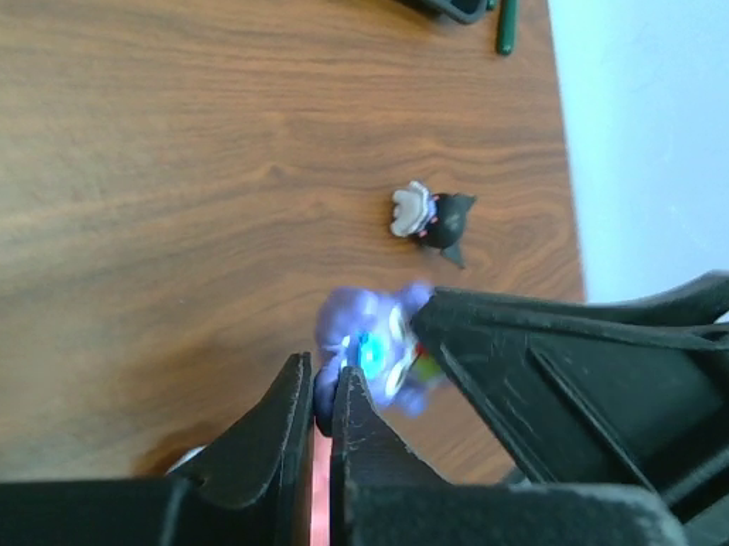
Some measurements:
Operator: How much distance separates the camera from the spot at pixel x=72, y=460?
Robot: About 20.4cm.
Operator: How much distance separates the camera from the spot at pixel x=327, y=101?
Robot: About 31.8cm.
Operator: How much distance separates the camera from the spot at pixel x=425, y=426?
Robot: About 36.7cm.
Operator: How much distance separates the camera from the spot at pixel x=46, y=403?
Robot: About 19.8cm.
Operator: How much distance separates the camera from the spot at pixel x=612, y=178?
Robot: About 61.7cm.
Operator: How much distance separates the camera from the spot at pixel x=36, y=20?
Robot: About 20.5cm.
